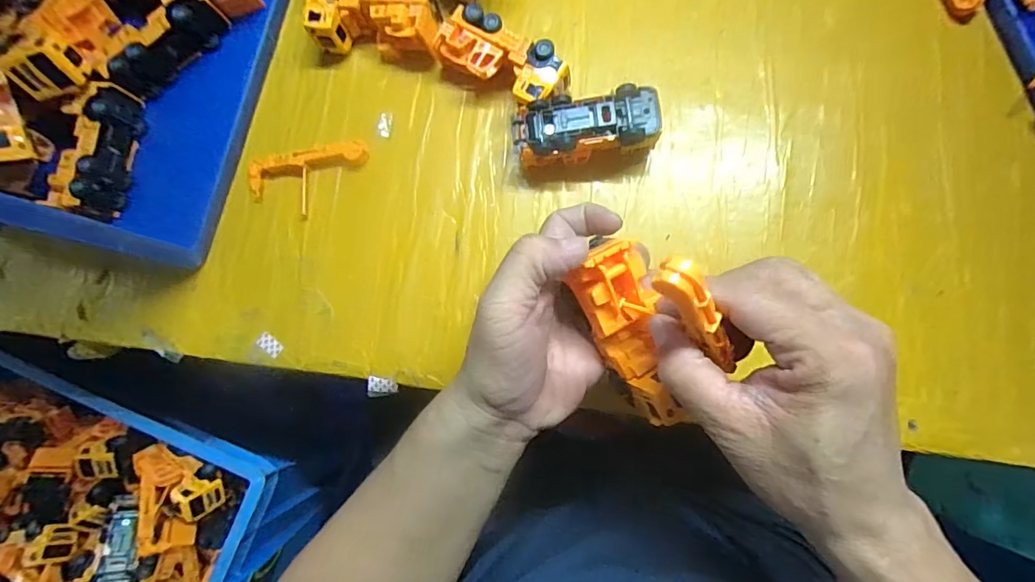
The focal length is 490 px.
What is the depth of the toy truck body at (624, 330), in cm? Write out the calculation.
Endpoints: (594, 238), (668, 425)
Physical size ≈ 10.8 cm
Size in pixels = √((668 - 594)² + (425 - 238)²) = 201 px
Depth = focal length × physical size / size in pixels = 490 × 10.8 / 201 = 26.3 cm
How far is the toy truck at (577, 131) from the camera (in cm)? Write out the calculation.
Endpoints: (511, 141), (661, 111)
Physical size ≈ 11.3 cm
Size in pixels = √((661 - 511)² + (141 - 111)²) = 153 px
Depth = focal length × physical size / size in pixels = 490 × 11.3 / 153 = 36.2 cm
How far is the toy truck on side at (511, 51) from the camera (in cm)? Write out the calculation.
Endpoints: (438, 24), (567, 88)
Physical size ≈ 11.1 cm
Size in pixels = √((567 - 438)² + (88 - 24)²) = 144 px
Depth = focal length × physical size / size in pixels = 490 × 11.1 / 144 = 37.8 cm
